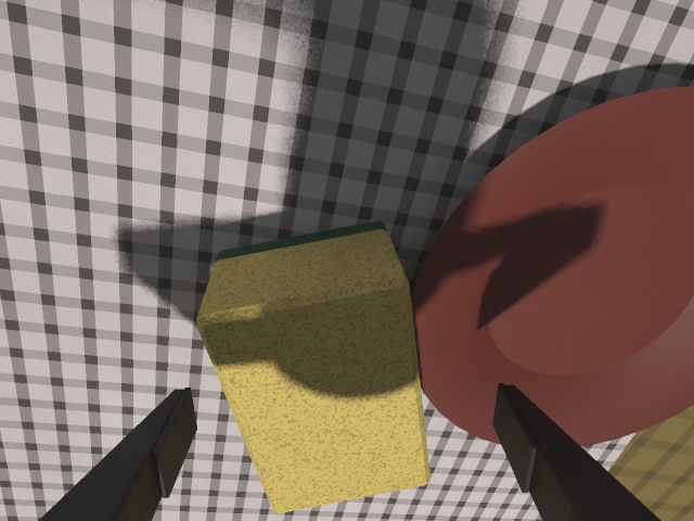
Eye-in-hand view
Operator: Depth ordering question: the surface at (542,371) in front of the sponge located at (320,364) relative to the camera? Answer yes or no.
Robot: no
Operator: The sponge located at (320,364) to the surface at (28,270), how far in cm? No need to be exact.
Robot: 11
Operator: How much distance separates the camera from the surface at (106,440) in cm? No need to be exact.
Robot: 19
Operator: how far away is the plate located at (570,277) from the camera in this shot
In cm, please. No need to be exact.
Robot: 17
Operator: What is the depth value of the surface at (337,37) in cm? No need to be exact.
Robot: 13
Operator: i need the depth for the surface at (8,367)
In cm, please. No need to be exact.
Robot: 17
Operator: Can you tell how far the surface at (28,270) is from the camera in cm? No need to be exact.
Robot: 15
